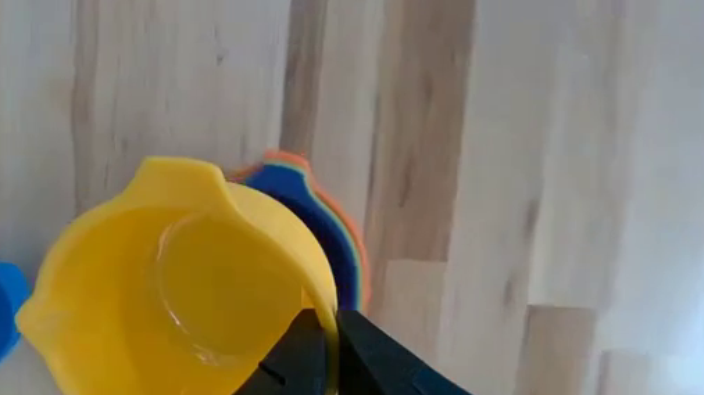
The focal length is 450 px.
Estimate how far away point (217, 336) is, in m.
0.134
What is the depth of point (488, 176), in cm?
22.1
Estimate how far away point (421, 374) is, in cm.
7.1
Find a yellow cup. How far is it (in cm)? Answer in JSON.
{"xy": [185, 270], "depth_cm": 13.1}
